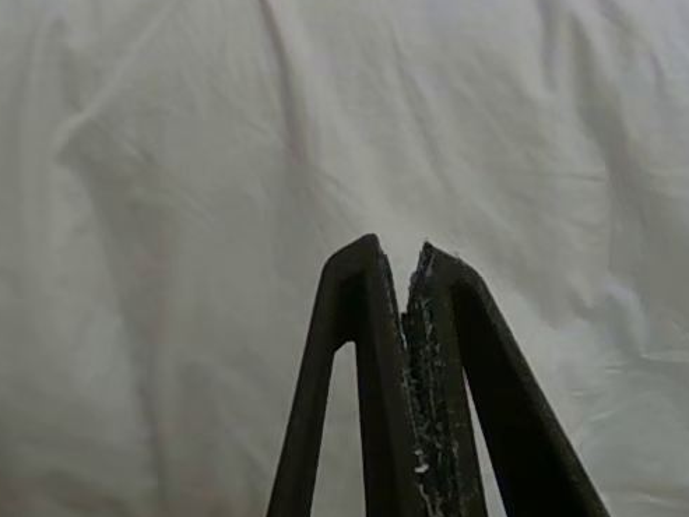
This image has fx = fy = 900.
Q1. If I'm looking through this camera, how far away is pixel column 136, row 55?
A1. 52 centimetres.

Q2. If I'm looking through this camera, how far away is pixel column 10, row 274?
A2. 54 centimetres.

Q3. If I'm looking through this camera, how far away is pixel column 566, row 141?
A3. 49 centimetres.

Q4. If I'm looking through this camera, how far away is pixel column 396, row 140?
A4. 50 centimetres.

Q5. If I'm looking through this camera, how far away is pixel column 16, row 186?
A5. 53 centimetres.

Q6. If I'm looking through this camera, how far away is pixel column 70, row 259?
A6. 55 centimetres.

